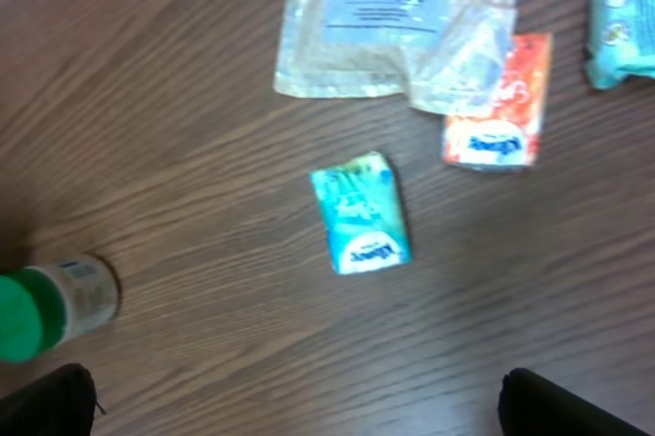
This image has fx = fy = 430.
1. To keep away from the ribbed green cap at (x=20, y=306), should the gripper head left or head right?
Right.
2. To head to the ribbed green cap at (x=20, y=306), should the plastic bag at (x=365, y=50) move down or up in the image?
Down.
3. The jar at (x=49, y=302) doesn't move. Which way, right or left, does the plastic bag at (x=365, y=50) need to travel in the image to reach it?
Left.
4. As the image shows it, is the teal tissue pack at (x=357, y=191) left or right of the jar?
Right.
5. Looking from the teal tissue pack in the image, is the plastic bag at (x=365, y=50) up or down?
Up.
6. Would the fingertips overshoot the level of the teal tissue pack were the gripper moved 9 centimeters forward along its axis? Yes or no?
No.
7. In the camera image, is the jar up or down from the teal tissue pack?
Down.
